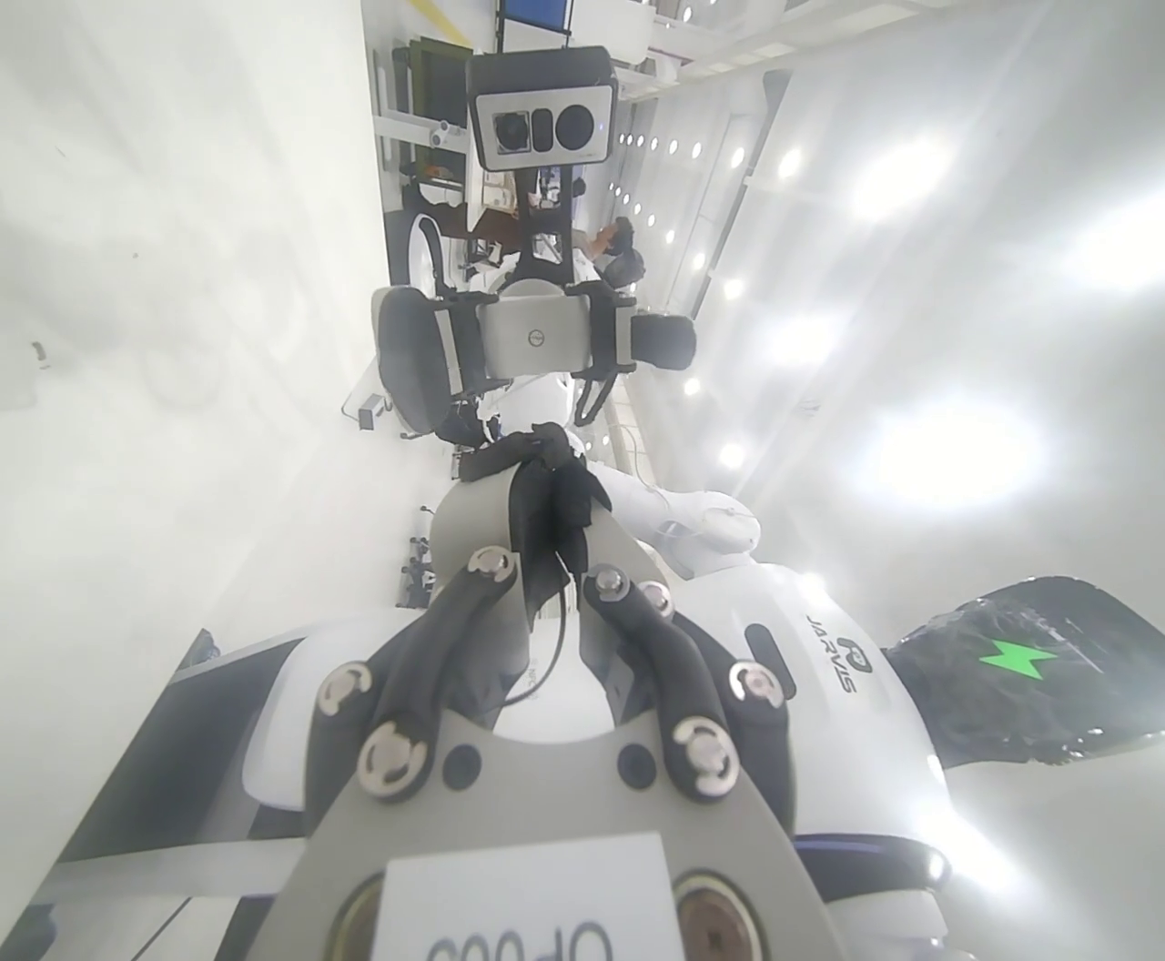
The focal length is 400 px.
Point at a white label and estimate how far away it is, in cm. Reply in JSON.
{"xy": [596, 899], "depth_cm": 4.5}
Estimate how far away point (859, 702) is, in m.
0.348
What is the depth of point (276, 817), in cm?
34.6
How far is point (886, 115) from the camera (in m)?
3.844
